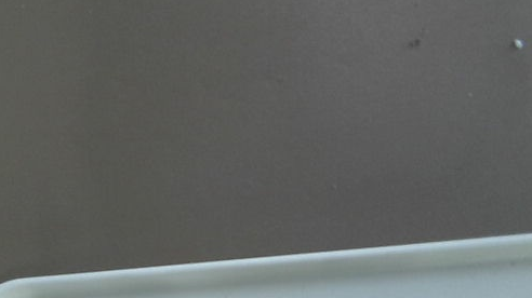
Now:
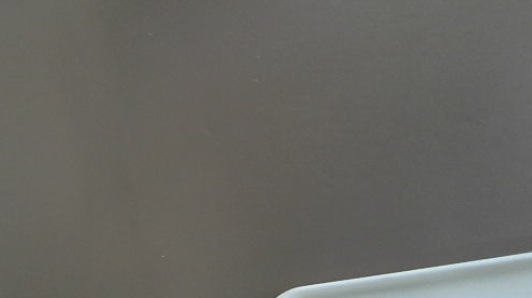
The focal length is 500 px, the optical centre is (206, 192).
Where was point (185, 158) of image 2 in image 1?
out of view
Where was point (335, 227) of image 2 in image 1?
[89, 203]
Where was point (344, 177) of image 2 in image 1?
[108, 137]
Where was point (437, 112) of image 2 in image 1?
[231, 61]
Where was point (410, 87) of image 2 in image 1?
[202, 27]
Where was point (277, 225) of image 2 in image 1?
[18, 195]
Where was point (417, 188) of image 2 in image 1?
[195, 158]
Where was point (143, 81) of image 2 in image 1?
out of view
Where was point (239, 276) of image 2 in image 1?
out of view
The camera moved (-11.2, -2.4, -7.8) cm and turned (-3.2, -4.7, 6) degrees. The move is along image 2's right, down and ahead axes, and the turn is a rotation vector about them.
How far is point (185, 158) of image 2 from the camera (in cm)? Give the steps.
Match in image 1: out of view, so can't triangulate
Estimated depth ≈ 33.7 cm
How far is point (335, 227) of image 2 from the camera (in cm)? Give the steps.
Match in image 1: (89, 203)
Lens distortion: small
Without the rotation = (89, 203) rotated by (3.2, 4.7, -6) degrees = (132, 185)
Disparity in x = 132 - 335 = -203 px
Pixels from centre = 132 - 206 = -74 px
Depth = (focal length · move right - pixels from centre · move ahead) / disparity = (500 · (-11.2) - (-74) · (-7.8)) / (-203) = (-5600 - 577.2) / (-203) = -6177.2 / (-203) = 30.4 cm
